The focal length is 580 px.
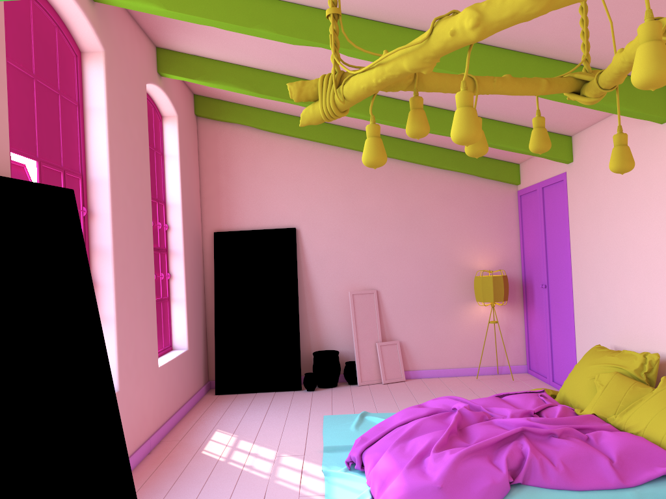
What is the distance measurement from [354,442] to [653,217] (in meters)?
3.12

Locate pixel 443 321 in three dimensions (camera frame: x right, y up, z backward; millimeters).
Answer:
(1554, -928, -8129)

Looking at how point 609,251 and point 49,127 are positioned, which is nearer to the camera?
point 49,127

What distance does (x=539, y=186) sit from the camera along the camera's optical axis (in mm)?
7312

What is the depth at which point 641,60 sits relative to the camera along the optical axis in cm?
150

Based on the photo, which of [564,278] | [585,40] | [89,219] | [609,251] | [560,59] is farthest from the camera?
[564,278]

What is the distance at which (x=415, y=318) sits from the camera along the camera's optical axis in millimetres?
8127

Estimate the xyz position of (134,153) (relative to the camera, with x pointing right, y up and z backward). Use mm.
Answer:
(-1859, 966, -5397)

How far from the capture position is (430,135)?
752 cm

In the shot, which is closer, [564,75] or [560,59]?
[564,75]

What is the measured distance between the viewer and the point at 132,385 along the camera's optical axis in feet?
16.6

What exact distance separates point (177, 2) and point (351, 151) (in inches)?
158

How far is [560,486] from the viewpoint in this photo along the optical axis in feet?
11.7

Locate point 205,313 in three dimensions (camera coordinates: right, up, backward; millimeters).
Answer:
(-1790, -808, -8118)

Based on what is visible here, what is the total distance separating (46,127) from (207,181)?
13.1 feet

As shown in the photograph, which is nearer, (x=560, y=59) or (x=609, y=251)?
(x=560, y=59)

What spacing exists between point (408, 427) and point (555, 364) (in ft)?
11.1

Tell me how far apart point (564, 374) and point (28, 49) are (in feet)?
20.8

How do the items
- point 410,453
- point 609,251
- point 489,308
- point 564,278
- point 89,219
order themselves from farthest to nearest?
1. point 489,308
2. point 564,278
3. point 609,251
4. point 89,219
5. point 410,453

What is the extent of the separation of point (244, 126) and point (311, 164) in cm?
108

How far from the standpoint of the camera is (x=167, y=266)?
7058 mm

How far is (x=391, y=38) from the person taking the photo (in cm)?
447

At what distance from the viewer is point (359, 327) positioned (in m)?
7.93
